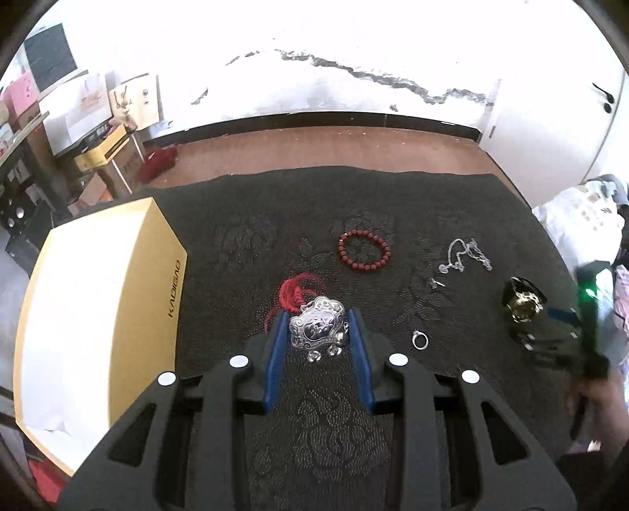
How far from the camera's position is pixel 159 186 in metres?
1.114

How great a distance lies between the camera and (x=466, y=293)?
0.272m

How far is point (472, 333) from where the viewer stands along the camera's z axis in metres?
0.241

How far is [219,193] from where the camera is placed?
1.235 ft

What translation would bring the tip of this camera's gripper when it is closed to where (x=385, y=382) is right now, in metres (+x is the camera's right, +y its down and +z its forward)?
(0.024, 0.008, -0.059)

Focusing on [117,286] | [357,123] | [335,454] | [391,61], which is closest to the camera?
[117,286]

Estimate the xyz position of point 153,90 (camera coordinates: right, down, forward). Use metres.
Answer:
(-0.954, -0.970, 0.934)

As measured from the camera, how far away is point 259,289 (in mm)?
278

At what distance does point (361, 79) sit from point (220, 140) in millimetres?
963

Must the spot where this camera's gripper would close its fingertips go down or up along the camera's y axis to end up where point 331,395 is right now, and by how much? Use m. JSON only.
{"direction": "down", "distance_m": 0.105}

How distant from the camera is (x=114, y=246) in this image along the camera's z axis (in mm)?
180

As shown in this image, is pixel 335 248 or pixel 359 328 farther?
pixel 335 248

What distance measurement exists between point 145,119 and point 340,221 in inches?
57.35

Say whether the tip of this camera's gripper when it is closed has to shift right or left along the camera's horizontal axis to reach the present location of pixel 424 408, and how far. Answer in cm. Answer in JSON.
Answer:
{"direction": "right", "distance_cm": 3.1}

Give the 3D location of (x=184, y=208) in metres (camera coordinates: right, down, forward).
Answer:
(-0.218, -0.077, 0.358)

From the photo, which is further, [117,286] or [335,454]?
[335,454]

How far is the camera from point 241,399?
6.5 cm

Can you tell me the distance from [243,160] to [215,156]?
0.698ft

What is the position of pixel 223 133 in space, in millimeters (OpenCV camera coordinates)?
(-600, -795, 1362)

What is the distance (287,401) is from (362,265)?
17.9 cm

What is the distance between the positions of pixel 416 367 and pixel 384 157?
4.377ft

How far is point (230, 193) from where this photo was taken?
1.231 feet

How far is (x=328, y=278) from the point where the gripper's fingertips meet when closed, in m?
0.157

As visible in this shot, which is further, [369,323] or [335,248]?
[335,248]

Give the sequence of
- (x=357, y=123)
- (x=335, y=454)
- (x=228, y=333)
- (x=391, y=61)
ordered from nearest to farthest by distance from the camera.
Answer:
(x=335, y=454) → (x=228, y=333) → (x=391, y=61) → (x=357, y=123)

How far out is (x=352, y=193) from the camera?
1.223ft

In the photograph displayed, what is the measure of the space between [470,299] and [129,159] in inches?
62.93
